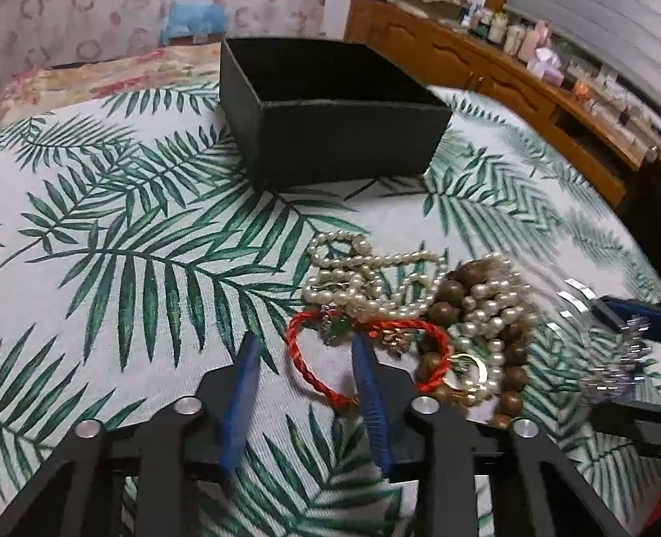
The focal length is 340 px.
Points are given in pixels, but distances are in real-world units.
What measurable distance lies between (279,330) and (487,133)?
1.051 feet

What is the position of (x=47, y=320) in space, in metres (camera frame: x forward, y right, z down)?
(0.114, -0.128, 0.025)

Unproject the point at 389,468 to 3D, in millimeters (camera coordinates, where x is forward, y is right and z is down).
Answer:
(65, 14, 44)

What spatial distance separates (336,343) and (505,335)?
0.285 feet

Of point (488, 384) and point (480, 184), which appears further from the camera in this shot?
point (480, 184)

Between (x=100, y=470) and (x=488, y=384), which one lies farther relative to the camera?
(x=488, y=384)

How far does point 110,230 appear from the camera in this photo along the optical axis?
5.98 inches

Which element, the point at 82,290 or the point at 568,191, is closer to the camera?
the point at 82,290

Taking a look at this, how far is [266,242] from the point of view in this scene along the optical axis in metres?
0.170

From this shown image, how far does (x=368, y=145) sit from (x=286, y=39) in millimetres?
129

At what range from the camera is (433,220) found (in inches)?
8.19

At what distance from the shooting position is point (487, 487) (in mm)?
114

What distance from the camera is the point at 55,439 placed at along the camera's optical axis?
8.7cm

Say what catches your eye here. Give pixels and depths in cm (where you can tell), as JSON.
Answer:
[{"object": "leaf-print table", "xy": [87, 234], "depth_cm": 14.6}, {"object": "floral cover", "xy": [98, 77], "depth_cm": 84.1}, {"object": "red bracelet", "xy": [299, 363]}, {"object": "cluttered wooden dresser", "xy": [501, 63], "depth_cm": 107.2}]

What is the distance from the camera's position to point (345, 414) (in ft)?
0.414

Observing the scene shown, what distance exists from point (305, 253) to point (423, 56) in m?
1.696

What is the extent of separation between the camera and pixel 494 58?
109.5 centimetres

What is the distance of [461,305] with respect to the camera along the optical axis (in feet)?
0.523
